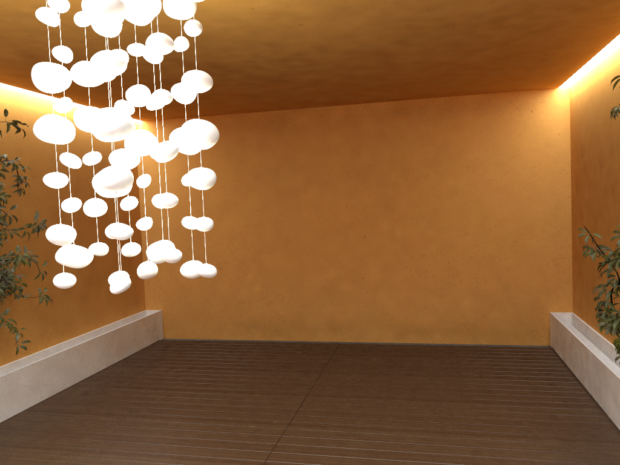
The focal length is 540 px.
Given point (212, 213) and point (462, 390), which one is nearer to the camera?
point (462, 390)

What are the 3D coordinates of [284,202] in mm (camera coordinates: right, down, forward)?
(-325, -388, 6955)

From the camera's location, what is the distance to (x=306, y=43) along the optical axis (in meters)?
4.06

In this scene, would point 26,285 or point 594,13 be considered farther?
point 26,285

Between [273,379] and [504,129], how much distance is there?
3.88 m

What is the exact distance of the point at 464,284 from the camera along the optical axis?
652cm

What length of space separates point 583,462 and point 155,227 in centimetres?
572

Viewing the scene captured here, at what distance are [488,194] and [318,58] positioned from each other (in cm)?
298

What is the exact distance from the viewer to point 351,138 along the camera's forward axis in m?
6.72

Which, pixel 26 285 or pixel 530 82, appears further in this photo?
pixel 530 82

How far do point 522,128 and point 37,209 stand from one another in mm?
5414

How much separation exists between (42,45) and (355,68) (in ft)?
8.40

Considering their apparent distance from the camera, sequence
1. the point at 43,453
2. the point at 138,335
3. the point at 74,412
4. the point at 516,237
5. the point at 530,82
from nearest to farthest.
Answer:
the point at 43,453
the point at 74,412
the point at 530,82
the point at 516,237
the point at 138,335

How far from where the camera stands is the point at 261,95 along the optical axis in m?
5.91

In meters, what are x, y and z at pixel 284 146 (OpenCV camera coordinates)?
(-0.33, -1.10, 6.91)

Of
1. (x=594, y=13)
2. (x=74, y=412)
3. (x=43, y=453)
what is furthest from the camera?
(x=74, y=412)

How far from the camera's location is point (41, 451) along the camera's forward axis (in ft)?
13.2

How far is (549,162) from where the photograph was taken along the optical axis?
245 inches

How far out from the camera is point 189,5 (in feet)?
7.63

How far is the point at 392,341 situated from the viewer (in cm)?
676

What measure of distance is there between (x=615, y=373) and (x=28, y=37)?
4.91 m

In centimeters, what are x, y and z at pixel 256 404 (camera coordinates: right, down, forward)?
(-48, 154, 482)

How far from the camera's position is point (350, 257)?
6.81 m
